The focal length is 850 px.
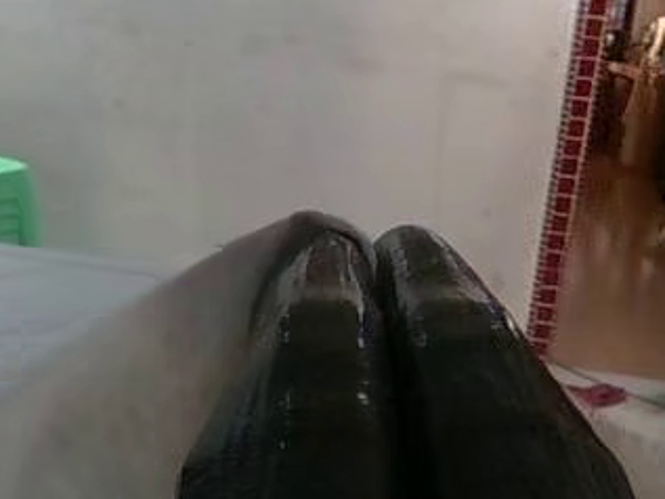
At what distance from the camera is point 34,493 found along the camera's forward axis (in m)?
0.104

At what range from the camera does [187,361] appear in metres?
0.099

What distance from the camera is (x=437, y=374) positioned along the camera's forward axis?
0.068 metres

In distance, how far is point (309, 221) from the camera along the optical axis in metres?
0.099

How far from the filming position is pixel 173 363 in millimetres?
100

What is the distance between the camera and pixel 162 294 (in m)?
0.109

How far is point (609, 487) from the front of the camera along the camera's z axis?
64mm
